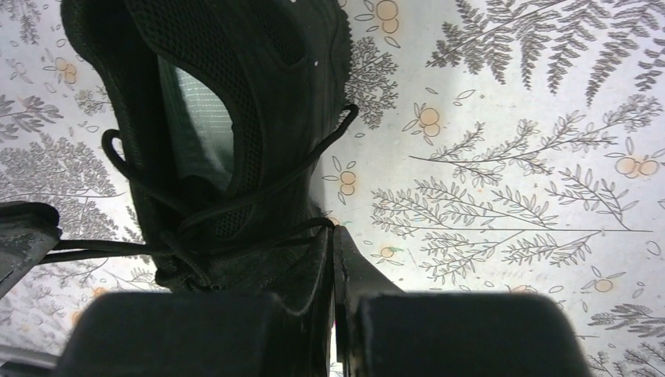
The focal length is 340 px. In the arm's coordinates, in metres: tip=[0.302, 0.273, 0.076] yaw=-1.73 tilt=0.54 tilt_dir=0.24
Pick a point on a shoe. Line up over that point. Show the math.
Shoe: at (264, 49)
Where the gripper would land: (361, 180)
Gap right in the picture ≈ -0.022 m
Gap up in the picture ≈ 0.074 m
Picture right, in the arm's axes = (cos(yaw), sin(yaw)) = (cos(-1.73), sin(-1.73)) = (-0.159, -0.987)
Picture up, in the arm's axes = (-sin(yaw), cos(yaw)) = (0.987, -0.159)
Move = gap right × picture right + gap up × picture up = -0.022 × (-0.159, -0.987) + 0.074 × (0.987, -0.159) = (0.077, 0.010) m
Goal = tip + move = (0.302, 0.273) + (0.077, 0.010) = (0.379, 0.283) m
Length of the move = √(0.077² + 0.010²) = 0.078 m
Already lined up (within 0.02 m)? 0.078 ≥ 0.02, so no
